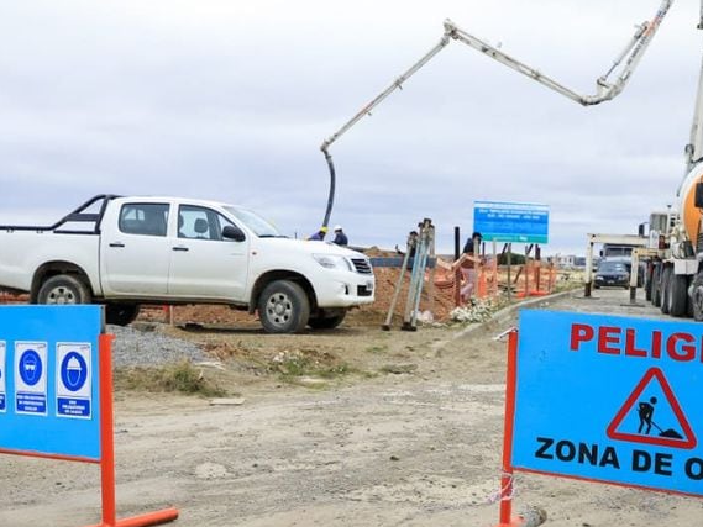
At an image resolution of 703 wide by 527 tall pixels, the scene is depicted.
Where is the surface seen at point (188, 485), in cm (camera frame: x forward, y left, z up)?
(630, 109, -148)

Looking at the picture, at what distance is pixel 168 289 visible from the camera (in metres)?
15.1

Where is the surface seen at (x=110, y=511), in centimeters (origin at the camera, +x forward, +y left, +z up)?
(516, 132, -136)

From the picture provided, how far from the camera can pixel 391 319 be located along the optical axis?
58.1ft

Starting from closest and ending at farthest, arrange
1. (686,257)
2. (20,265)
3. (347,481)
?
(347,481) < (20,265) < (686,257)

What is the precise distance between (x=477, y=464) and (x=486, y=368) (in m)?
6.04

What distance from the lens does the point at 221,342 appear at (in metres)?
13.1

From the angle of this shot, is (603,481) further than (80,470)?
No

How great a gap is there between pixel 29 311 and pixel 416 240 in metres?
13.1

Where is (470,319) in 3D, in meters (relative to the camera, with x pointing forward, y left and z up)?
(20.34, -2.53, -1.19)

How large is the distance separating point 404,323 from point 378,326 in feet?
2.25

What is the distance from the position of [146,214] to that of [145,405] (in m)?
6.10

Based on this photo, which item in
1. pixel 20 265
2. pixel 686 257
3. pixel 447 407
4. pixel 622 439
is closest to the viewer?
pixel 622 439

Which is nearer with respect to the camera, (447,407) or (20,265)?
(447,407)

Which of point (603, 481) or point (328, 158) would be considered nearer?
point (603, 481)

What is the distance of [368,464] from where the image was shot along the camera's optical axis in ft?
22.7

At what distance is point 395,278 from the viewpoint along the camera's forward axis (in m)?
22.7

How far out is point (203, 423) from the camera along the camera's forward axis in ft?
28.1

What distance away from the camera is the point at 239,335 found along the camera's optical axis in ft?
50.0

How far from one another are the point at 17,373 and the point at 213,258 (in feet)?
31.0

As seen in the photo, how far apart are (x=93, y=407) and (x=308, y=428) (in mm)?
3257

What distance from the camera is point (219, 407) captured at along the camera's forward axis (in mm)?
9546

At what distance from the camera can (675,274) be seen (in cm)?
2237
